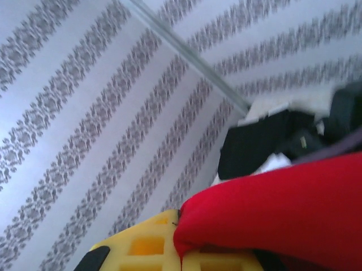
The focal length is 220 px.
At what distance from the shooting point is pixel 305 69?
25.18 inches

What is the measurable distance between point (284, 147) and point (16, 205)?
70.3 centimetres

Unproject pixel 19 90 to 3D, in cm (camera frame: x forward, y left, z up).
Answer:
(60.9, 44.7, 13.3)

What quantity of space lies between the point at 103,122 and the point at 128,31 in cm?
31.7

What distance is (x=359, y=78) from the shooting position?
57.0 centimetres

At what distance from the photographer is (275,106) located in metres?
0.808

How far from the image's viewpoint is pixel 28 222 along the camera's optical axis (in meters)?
0.632

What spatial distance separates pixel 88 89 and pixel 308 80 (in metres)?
0.678

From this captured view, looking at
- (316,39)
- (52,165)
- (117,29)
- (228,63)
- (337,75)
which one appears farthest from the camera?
(228,63)

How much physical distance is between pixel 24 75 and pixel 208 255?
738 mm

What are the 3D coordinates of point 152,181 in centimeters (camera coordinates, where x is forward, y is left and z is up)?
(80.4, 10.4, -15.8)

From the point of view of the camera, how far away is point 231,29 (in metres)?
0.644

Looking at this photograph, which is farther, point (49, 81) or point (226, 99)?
point (226, 99)

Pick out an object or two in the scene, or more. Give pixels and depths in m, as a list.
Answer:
- patterned wall (85, 113): 0.691 m

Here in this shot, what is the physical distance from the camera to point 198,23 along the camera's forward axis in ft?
2.272

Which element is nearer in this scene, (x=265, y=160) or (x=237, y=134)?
(x=265, y=160)

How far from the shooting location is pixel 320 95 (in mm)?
675

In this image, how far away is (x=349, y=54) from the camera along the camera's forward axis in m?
0.529
